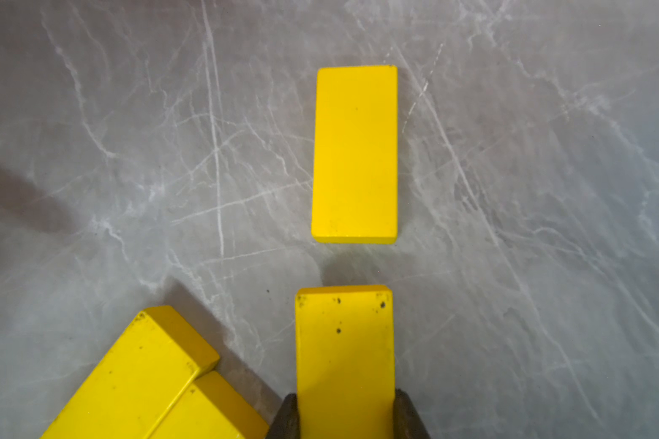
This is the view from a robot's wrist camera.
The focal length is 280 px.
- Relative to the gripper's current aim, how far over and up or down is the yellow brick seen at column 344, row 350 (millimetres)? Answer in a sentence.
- Adjust 2 millimeters to the left and 18 millimeters up.
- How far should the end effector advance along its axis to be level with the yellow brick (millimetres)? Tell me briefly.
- About 6 millimeters along the axis.
